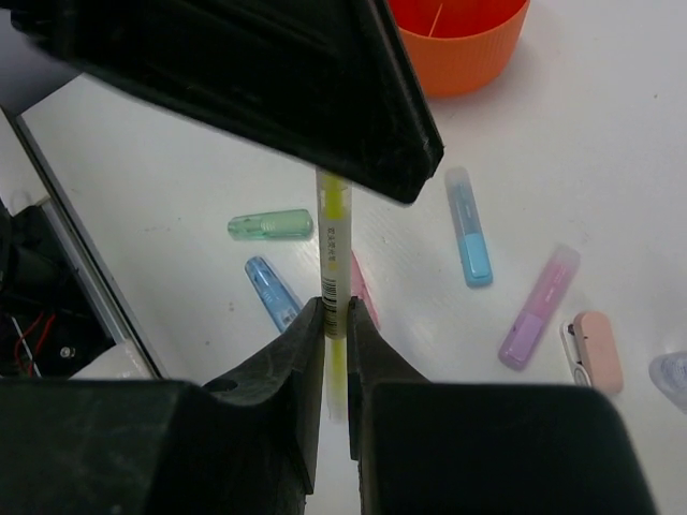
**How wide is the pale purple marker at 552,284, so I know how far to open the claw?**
The pale purple marker at 552,284: about 23 mm.

